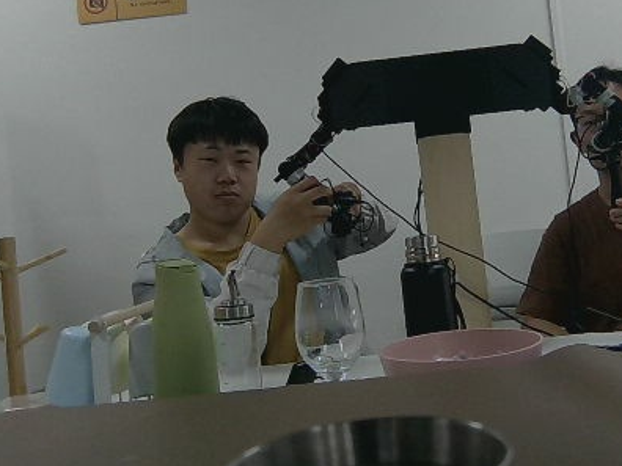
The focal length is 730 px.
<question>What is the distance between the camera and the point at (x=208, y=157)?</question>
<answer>About 1482 mm</answer>
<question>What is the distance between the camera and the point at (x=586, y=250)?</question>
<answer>About 1729 mm</answer>
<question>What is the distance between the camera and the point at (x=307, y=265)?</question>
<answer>About 1577 mm</answer>
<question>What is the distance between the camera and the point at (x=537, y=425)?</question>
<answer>About 503 mm</answer>
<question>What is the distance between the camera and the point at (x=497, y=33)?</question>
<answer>About 2599 mm</answer>
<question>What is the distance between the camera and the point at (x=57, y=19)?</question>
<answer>About 2762 mm</answer>
